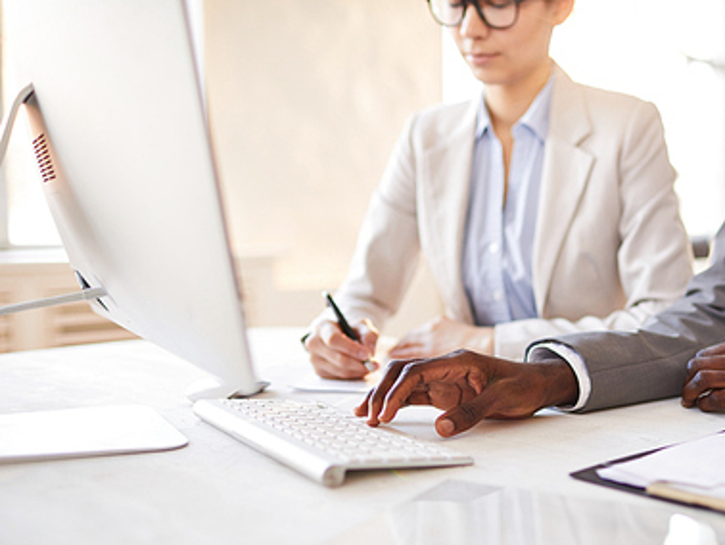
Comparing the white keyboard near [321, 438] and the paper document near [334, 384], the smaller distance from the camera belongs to the white keyboard.
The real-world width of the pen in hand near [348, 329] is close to 1.2 cm.
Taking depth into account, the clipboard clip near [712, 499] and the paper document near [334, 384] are 58.2 cm apart.
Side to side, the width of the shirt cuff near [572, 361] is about 7.3 cm.
